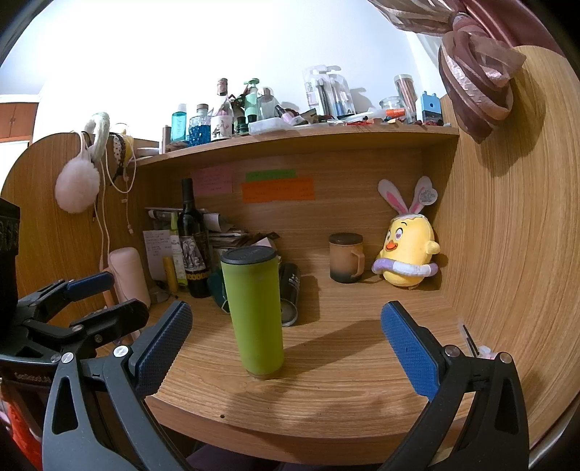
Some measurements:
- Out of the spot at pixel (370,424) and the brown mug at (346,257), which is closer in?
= spot at pixel (370,424)
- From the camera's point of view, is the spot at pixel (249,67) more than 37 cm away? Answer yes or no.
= Yes
